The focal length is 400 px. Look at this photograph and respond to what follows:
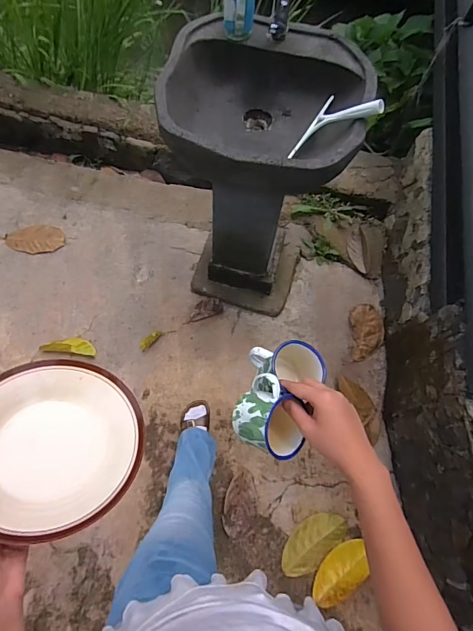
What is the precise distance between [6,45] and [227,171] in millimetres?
1603

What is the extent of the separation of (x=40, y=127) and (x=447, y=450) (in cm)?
198.7

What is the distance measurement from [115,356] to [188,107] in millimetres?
881

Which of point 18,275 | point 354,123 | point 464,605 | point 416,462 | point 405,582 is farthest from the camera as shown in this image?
point 18,275

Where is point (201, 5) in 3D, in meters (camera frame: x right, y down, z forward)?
(-0.188, -1.651, 2.054)

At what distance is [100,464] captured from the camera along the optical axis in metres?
0.47

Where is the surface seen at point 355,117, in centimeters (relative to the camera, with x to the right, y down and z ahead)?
(25.1, -42.2, 85.0)

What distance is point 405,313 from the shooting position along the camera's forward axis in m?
1.39

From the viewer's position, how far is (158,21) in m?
2.06

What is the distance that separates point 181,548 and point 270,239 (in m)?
0.99

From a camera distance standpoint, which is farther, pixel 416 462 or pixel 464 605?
pixel 416 462

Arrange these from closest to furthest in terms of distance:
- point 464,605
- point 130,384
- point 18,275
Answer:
point 464,605 < point 130,384 < point 18,275

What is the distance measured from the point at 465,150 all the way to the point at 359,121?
2.141 ft

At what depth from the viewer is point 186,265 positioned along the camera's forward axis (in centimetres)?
161.7

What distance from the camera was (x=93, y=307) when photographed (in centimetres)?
151.9

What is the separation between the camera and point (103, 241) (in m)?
1.63

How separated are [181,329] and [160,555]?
950 mm

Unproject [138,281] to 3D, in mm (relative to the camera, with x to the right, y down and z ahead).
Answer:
(-389, -134, 1576)

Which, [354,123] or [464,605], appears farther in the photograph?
[464,605]

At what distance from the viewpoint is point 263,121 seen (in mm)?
1003

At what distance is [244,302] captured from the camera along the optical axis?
1.56 metres

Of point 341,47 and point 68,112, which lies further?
point 68,112

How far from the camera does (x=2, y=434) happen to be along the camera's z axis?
1.484ft
